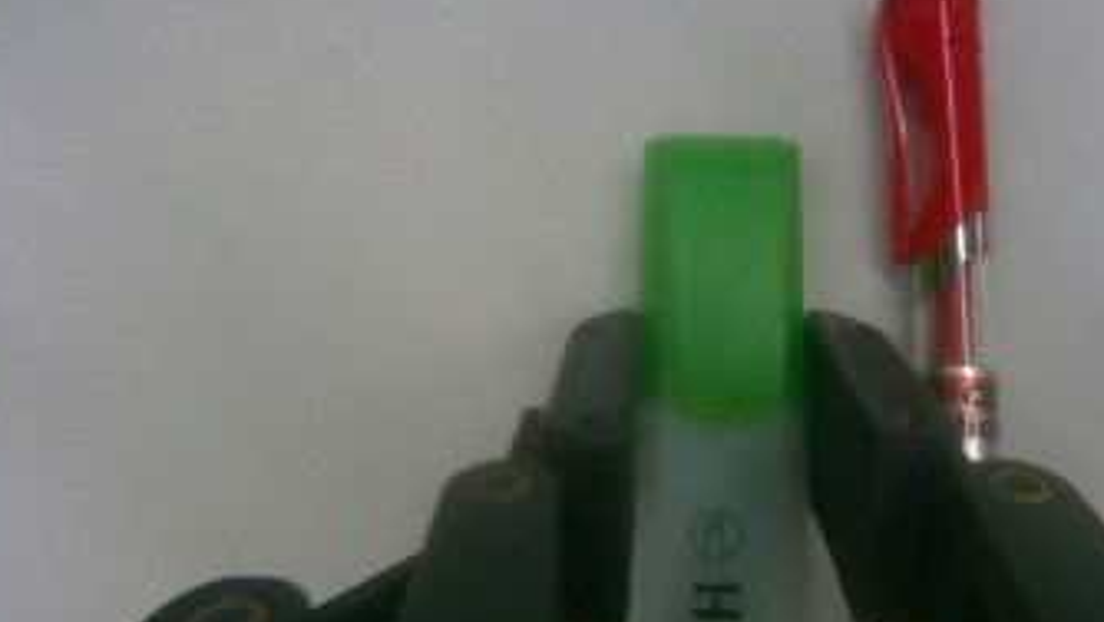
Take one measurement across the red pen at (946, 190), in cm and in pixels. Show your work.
Real size ≈ 1.4 cm
Edges: (889, 193), (985, 188)
Size in pixels = √((985 − 889)² + (193 − 188)²) = 96 px
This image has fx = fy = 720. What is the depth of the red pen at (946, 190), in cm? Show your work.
Depth = focal length × real size / size in pixels = 720 × 1.4 / 96 = 10.5 cm
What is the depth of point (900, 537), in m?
0.068
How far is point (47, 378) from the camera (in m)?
0.115
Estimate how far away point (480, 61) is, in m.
0.124
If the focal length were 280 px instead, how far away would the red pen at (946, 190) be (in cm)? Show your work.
Depth = focal length × real size / size in pixels = 280 × 1.4 / 96 = 4.1 cm
